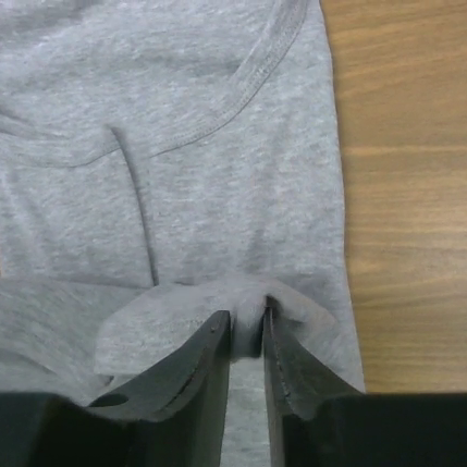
Operator: what's the side-to-side gap from the fingers to the grey cloth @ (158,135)
In centimeters, please.
Robot: Left 5.1 cm
Operator: how far forward along the gripper's pointing direction is the grey cloth relative to the finger tips
In centimeters, please.
Robot: 12.5 cm
